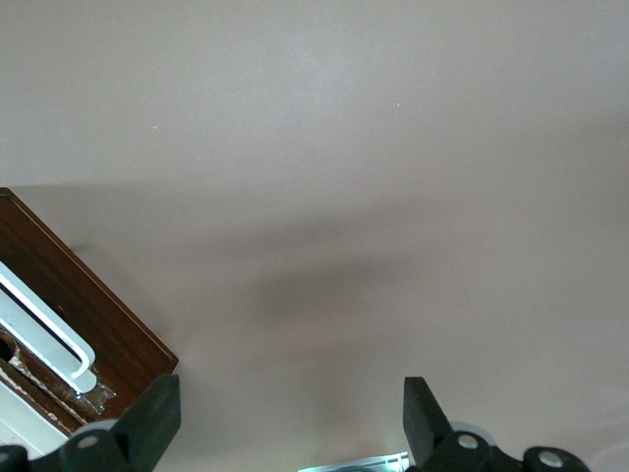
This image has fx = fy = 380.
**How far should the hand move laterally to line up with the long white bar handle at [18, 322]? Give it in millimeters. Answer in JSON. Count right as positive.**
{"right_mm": -310}

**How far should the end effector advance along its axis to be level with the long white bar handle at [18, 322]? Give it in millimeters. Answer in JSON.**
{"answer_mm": 239}

